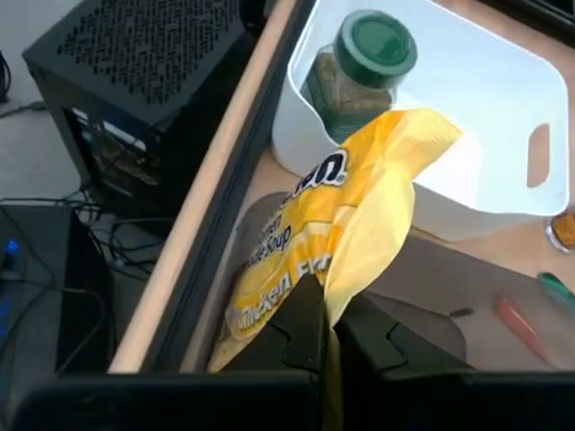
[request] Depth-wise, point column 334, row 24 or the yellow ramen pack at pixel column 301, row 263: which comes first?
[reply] The yellow ramen pack at pixel column 301, row 263 is nearer.
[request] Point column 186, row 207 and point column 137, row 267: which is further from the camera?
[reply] Point column 137, row 267 is the more distant one.
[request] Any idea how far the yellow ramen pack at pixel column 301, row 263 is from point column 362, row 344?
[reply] Best guess: 44 millimeters.
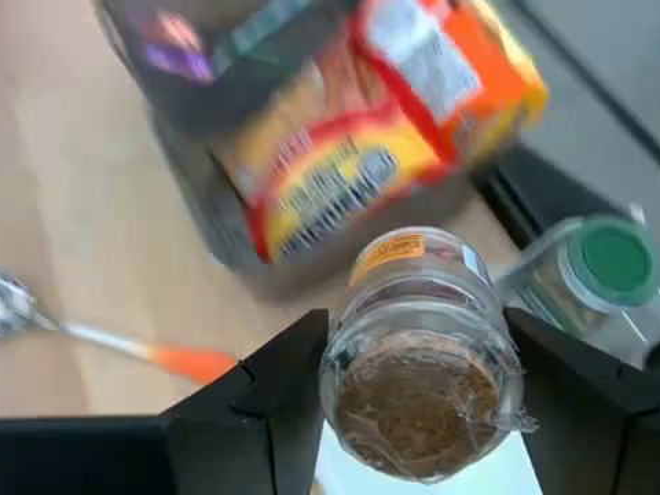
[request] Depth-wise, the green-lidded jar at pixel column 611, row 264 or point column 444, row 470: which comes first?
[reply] Point column 444, row 470 is nearer.
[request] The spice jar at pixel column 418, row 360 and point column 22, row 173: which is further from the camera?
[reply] Point column 22, row 173 is the more distant one.
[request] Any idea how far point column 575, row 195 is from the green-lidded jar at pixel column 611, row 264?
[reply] Best guess: 145 millimeters.
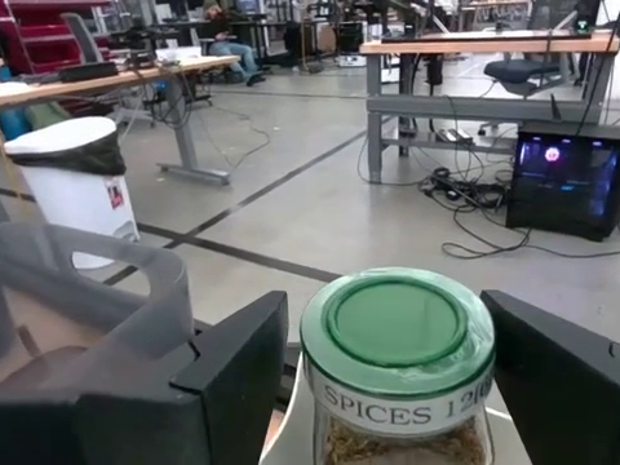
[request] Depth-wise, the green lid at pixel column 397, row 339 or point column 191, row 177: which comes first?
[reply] The green lid at pixel column 397, row 339 is nearer.
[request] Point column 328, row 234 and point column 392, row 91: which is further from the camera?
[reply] Point column 392, row 91 is the more distant one.
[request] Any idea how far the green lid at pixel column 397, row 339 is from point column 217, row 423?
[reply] Best guess: 39 millimeters.
